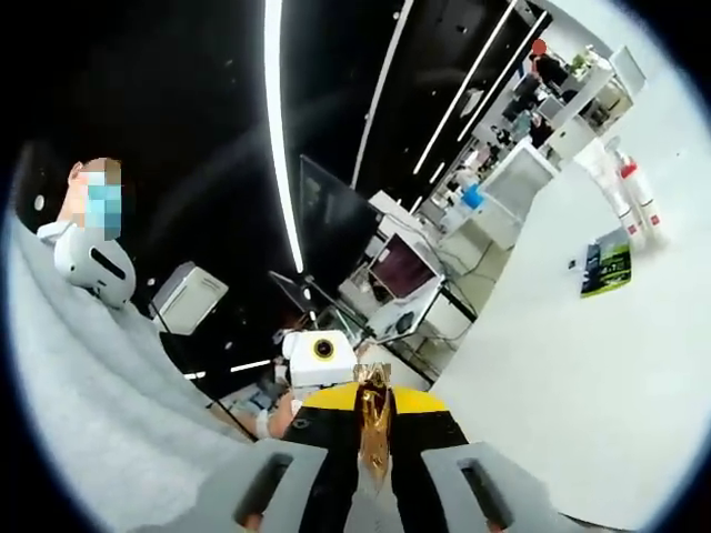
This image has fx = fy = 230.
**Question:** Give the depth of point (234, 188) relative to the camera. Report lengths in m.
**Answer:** About 2.103 m from the camera.

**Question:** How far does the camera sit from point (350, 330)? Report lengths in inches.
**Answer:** Roughly 61.0 in from the viewpoint.

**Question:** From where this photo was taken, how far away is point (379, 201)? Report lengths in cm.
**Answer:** 500.6 cm or so.

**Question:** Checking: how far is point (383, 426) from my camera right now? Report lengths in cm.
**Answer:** 8.9 cm.

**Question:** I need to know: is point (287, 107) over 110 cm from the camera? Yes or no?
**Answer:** Yes.

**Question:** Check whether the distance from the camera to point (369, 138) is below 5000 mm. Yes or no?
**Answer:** Yes.

